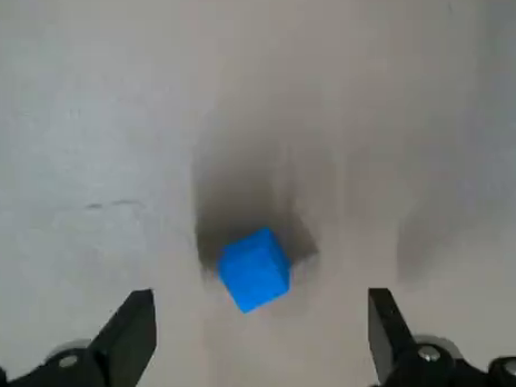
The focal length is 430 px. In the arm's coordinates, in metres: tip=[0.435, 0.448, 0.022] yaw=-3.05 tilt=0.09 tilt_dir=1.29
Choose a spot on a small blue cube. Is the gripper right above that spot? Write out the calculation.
Small blue cube: at (254, 266)
Spot straight below the gripper: (264, 297)
Offset right in the image: about -0.004 m
Offset up in the image: about 0.012 m
Image right, in the arm's axes = (cos(yaw), sin(yaw)) = (cos(-3.05), sin(-3.05)) = (-0.996, -0.091)
Image up, in the arm's axes = (-sin(yaw), cos(yaw)) = (0.091, -0.996)
Move = offset right * image right + offset up * image up = -0.004 * (-0.996, -0.091) + 0.012 * (0.091, -0.996) = (0.005, -0.012) m
New position = tip + move = (0.435, 0.448) + (0.005, -0.012) = (0.440, 0.436) m
Distance to move = sqrt(0.005^2 + (-0.012)^2) = 0.013 m
Lined up (within 0.02 m)? 0.013 < 0.02, so yes
